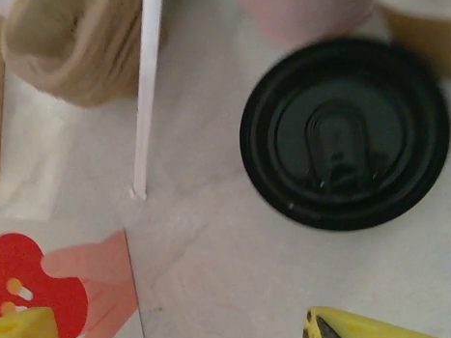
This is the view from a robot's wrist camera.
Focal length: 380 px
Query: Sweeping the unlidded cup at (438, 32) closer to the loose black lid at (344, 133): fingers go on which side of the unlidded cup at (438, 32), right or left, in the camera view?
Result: Right
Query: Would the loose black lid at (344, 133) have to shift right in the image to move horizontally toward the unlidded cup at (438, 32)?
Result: Yes
